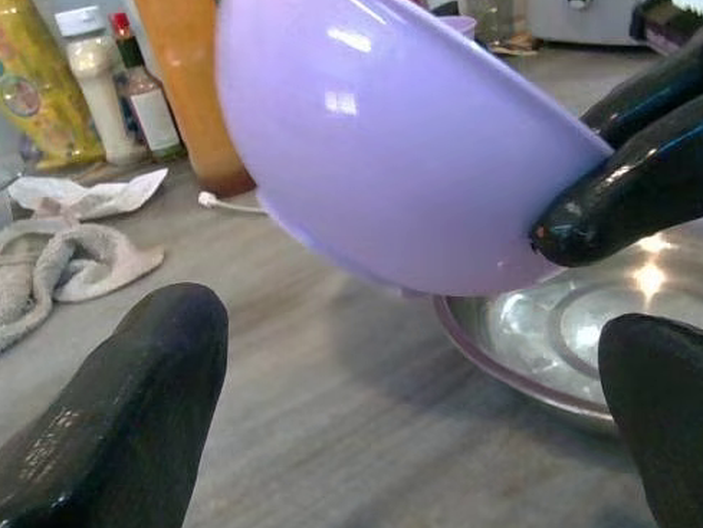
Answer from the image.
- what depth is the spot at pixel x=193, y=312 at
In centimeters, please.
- 8.7 centimeters
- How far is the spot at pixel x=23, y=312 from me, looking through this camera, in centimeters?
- 32.4 centimeters
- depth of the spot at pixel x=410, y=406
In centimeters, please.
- 21.3 centimeters
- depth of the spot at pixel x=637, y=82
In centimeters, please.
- 13.5 centimeters
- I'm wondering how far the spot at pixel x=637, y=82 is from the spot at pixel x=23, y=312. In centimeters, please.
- 31.9 centimeters
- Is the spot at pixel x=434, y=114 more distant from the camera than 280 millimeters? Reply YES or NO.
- NO
